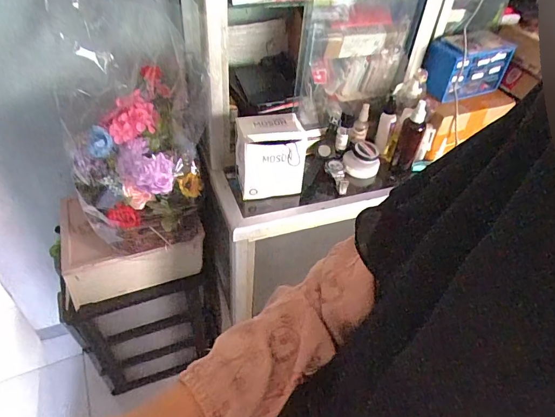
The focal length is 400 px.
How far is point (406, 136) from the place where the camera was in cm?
85.5

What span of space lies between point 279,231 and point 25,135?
0.66m

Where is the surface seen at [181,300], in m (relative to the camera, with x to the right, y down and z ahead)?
(-0.281, 0.267, 1.155)

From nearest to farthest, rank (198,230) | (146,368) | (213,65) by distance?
(213,65) → (198,230) → (146,368)

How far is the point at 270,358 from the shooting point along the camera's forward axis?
0.36 meters

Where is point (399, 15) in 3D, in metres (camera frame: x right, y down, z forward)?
(0.248, -0.391, 0.805)

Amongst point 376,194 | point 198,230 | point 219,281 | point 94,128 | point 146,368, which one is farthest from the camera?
point 146,368

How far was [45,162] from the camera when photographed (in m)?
1.00

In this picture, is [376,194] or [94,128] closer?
[94,128]

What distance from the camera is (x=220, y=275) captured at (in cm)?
115.4

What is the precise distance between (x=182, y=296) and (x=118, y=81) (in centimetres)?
60.3

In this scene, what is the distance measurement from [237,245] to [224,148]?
210mm

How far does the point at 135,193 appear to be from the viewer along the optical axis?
805 millimetres

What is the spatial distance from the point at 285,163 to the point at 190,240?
353mm

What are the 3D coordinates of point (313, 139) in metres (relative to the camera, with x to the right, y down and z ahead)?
(0.084, -0.161, 0.919)

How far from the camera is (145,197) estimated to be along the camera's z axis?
0.82m

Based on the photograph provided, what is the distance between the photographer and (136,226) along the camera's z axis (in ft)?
2.79

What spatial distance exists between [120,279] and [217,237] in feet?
0.85

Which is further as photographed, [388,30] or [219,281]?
[219,281]

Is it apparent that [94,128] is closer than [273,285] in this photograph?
Yes

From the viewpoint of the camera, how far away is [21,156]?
974 mm

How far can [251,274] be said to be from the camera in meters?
0.86

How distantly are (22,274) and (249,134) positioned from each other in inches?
38.41
